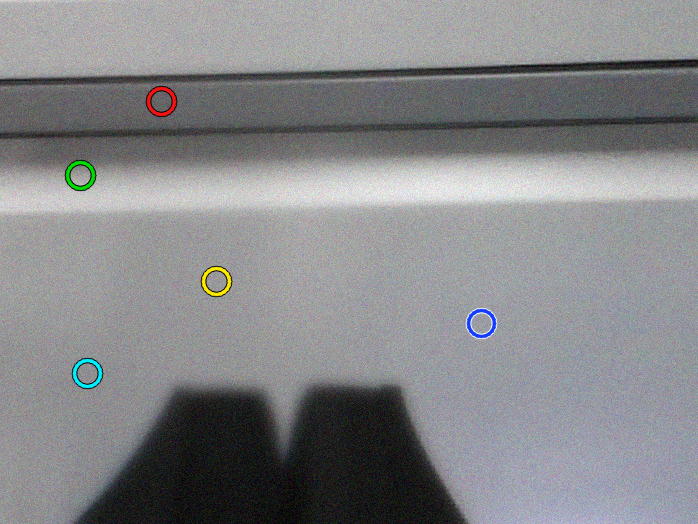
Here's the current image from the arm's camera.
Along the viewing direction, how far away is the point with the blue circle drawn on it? Approx. 12.8 inches.
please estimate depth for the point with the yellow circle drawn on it Approx. 12.1 inches.
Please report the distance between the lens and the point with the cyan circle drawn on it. Approx. 13.1 inches.
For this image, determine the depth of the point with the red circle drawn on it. Approx. 10.2 inches.
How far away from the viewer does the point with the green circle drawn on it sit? Approx. 11.4 inches.
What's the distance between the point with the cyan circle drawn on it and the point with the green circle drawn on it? Approx. 3.3 inches.
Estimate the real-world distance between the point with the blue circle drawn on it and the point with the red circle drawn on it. Approx. 5.5 inches.
